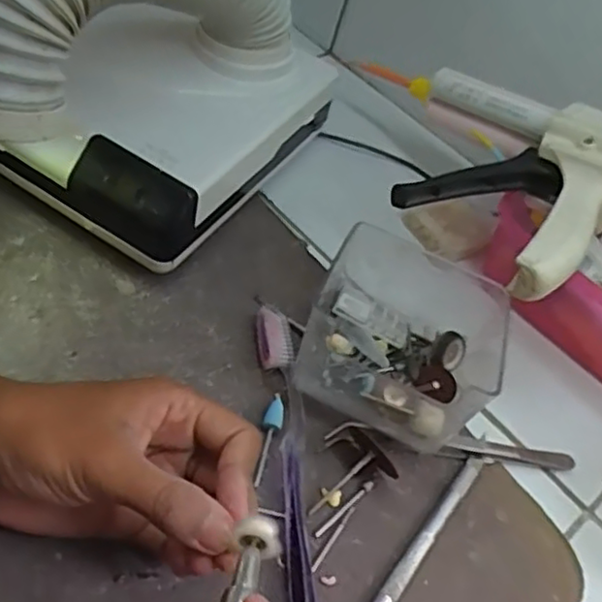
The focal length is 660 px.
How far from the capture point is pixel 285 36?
411mm

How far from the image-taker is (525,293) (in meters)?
0.35

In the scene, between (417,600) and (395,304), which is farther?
(395,304)

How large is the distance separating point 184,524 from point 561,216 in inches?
10.08

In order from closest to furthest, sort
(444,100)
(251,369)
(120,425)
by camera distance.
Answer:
(120,425) → (251,369) → (444,100)

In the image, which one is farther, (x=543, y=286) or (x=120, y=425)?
(x=543, y=286)

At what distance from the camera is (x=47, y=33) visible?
0.29 meters

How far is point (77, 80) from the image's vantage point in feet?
1.29

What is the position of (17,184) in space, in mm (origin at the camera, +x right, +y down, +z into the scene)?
(-179, -74, 401)

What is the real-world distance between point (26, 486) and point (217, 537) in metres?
0.08

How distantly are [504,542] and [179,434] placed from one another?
178 millimetres

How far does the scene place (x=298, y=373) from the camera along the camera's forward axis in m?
0.36

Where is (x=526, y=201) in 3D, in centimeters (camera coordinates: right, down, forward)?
(14.4, -6.5, 43.1)

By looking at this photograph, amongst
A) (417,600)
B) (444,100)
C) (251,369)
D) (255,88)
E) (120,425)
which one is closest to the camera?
(120,425)

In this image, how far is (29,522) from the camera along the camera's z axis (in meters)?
0.28

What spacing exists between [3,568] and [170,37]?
32.9cm

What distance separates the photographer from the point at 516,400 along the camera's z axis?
0.40m

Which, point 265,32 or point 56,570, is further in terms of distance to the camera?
point 265,32

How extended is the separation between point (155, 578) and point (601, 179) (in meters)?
0.32

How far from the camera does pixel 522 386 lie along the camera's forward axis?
1.342ft

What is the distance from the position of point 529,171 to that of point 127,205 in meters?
0.24

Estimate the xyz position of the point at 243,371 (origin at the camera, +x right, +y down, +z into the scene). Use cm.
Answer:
(-3.2, 3.9, 37.3)

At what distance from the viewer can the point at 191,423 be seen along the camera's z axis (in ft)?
0.96
